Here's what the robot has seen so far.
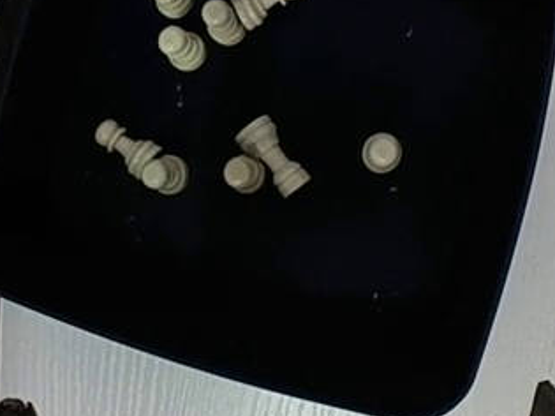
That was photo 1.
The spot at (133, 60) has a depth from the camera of 25 centimeters.
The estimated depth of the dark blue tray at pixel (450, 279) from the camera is 24 centimeters.
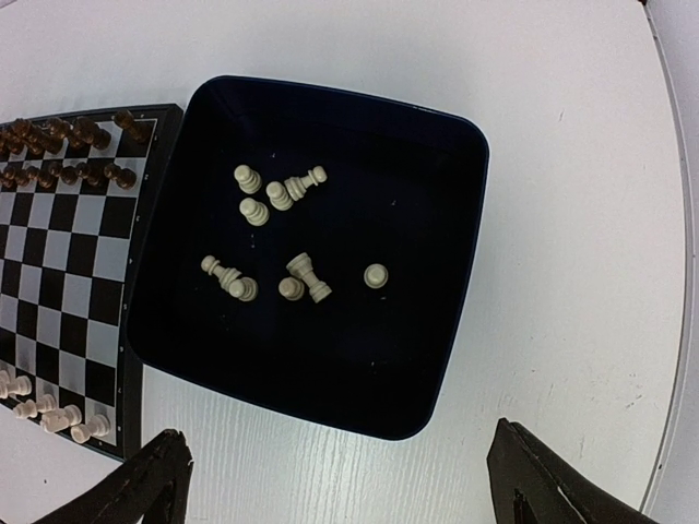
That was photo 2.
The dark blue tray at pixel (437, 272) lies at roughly 24 centimeters from the camera.
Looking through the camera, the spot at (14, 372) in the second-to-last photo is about 27 centimeters away.
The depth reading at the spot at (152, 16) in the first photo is 25 centimeters.
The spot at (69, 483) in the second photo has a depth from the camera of 24 centimeters.
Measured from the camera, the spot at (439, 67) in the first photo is 24 centimeters away.
